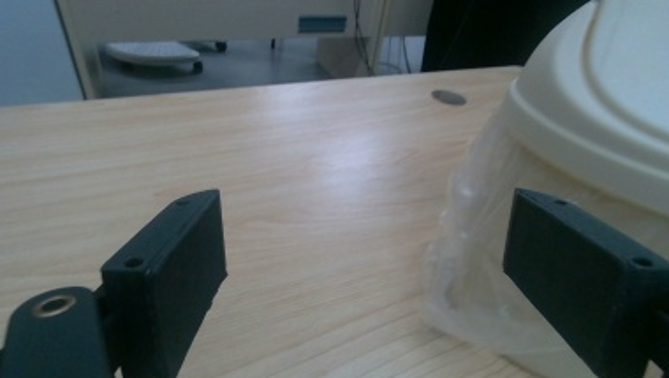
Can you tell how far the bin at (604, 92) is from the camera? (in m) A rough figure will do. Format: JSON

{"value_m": 0.15}

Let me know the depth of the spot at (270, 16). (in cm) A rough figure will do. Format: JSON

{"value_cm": 146}

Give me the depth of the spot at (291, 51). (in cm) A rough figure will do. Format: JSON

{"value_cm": 235}

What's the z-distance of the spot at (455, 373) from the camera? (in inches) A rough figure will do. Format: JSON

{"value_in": 8}

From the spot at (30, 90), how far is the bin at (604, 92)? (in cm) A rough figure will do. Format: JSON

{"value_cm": 147}

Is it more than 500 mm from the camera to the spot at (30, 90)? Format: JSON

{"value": true}

